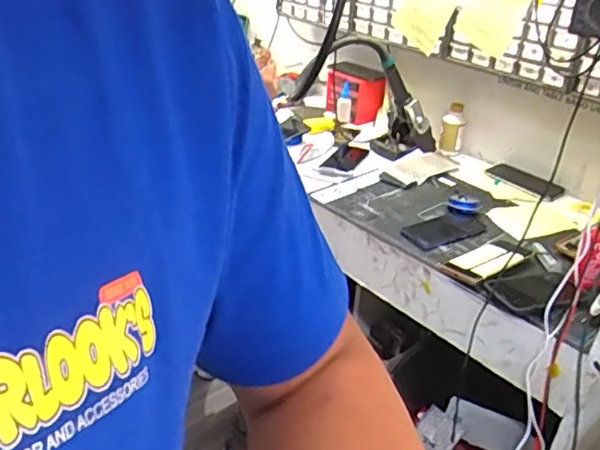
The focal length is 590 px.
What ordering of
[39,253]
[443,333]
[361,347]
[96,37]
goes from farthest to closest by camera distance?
[443,333], [361,347], [96,37], [39,253]

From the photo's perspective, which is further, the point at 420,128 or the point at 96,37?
the point at 420,128

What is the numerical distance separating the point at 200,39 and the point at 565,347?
770mm

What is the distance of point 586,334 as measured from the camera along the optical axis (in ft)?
2.648

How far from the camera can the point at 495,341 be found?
907 mm

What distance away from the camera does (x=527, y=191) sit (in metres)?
1.127

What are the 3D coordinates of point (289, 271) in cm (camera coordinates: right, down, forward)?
(-0.5, 2.2, 28.2)

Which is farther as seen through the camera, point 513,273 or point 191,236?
point 513,273

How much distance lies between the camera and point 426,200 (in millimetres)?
1124

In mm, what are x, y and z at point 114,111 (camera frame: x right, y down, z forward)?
(-57, -35, 179)

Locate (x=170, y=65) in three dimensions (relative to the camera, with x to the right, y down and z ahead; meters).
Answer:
(-0.044, -0.055, 0.202)

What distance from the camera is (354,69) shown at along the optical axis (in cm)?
135.9

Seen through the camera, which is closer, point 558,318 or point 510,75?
point 558,318

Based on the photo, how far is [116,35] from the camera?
0.610 feet

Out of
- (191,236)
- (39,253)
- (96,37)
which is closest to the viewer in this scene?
(39,253)

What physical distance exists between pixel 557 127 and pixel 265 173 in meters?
0.951

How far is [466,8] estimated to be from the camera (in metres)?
0.886

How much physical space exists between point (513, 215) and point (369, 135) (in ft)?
1.252

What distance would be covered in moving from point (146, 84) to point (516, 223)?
1.067m

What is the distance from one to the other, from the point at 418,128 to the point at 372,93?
167mm

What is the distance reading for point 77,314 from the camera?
0.157 m

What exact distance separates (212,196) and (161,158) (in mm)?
29

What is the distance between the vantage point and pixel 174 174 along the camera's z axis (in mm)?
196
